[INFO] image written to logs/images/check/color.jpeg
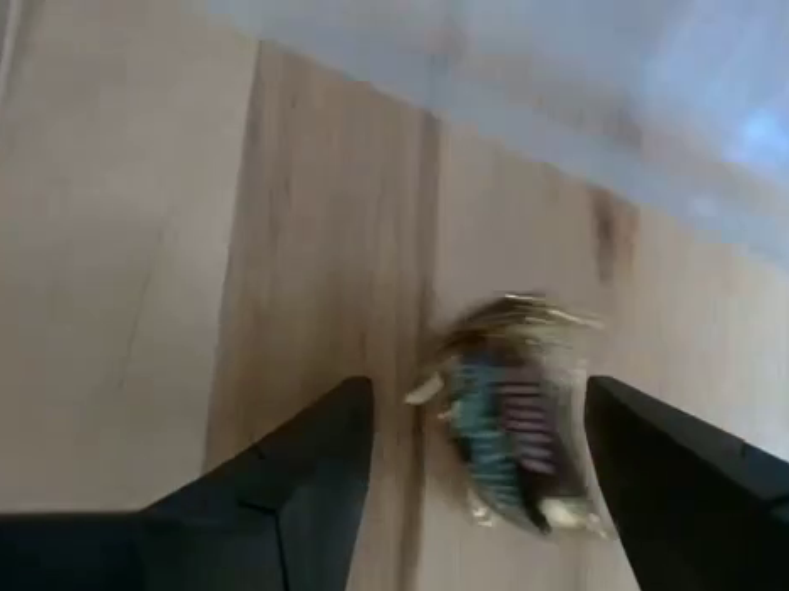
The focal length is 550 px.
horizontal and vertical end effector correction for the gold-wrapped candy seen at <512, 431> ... Right by 0.004 m; down by 0.003 m.
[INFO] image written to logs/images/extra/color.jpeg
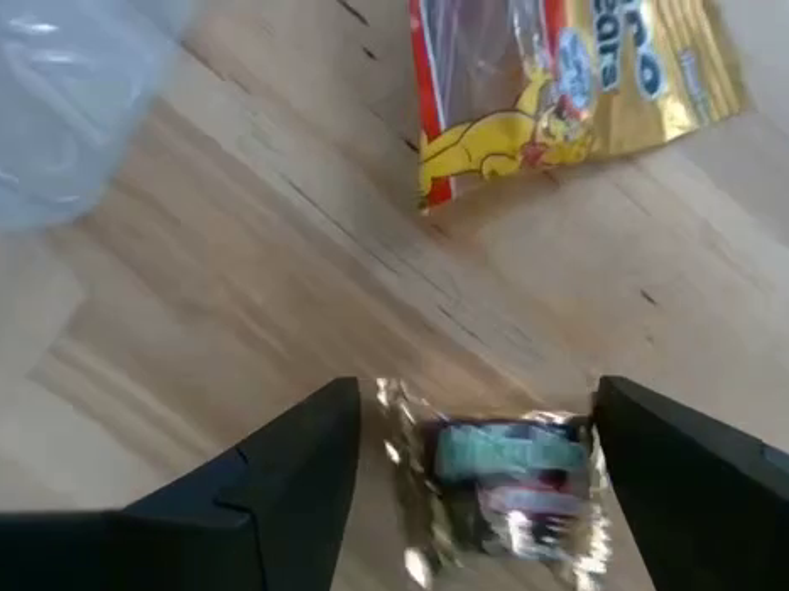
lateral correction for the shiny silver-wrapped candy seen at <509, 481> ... Right by 0.004 m.
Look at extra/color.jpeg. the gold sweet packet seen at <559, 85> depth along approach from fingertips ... 0.014 m.
